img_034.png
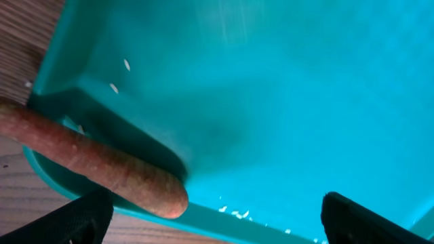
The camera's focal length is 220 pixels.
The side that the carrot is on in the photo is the left.
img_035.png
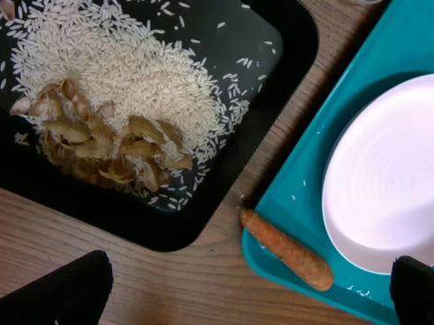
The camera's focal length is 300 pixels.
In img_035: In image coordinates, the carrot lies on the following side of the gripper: right.
